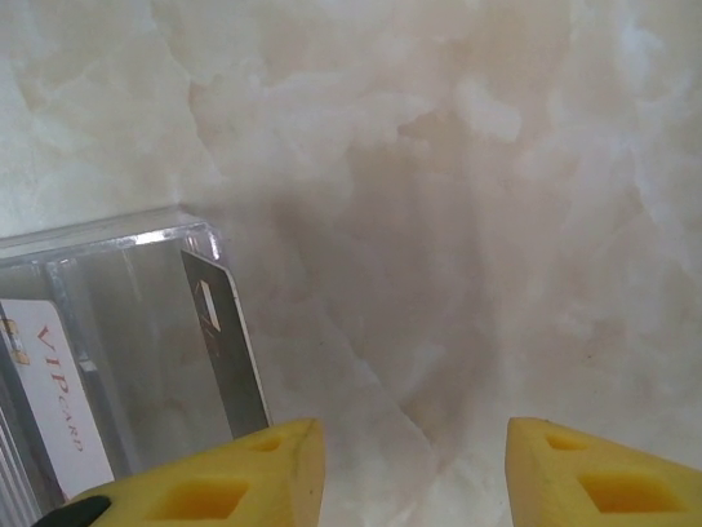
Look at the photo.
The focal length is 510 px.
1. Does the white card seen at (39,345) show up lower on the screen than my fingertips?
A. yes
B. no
B
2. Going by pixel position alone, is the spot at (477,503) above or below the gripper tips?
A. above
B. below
B
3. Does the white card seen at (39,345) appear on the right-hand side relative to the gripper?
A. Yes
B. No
B
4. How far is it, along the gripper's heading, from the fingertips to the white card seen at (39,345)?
2.1 cm
